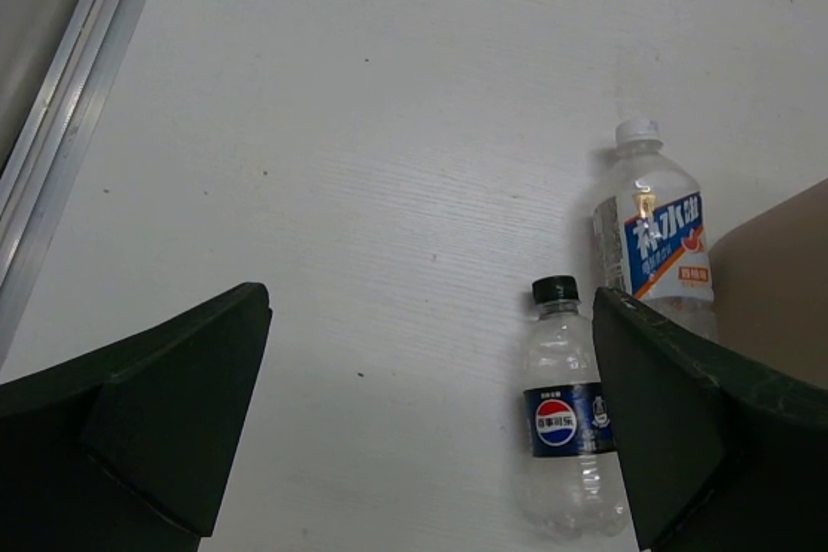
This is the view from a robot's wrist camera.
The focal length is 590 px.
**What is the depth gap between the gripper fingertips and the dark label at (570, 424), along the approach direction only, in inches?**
1.9 in.

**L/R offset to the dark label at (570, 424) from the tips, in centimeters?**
Right by 7.7 cm.

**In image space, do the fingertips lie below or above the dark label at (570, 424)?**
Above.

